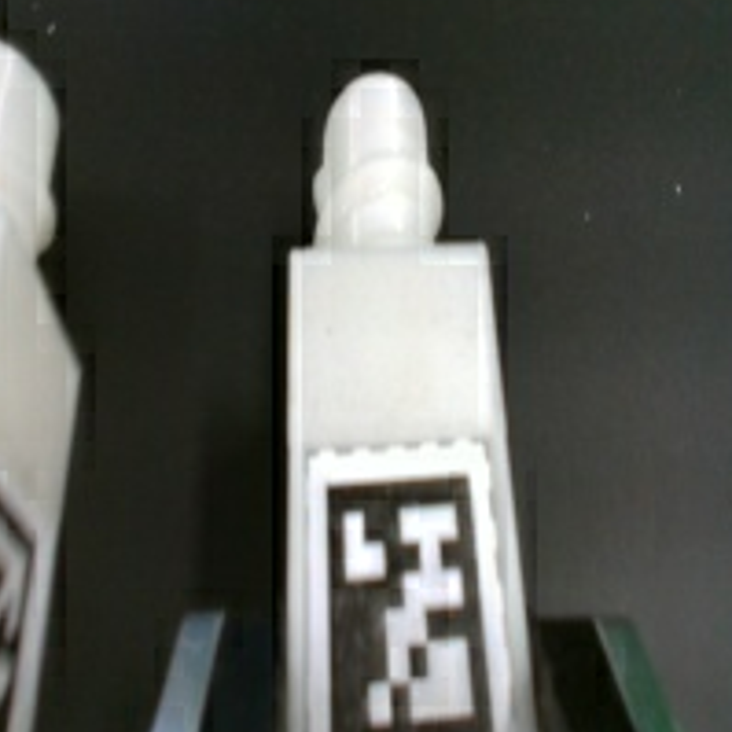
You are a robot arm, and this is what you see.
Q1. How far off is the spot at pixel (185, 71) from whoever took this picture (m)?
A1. 0.133 metres

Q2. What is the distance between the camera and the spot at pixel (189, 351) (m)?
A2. 0.114 metres

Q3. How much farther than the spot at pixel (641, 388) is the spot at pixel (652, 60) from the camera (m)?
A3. 0.026 metres

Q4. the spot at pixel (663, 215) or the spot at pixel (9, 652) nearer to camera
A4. The spot at pixel (9, 652)

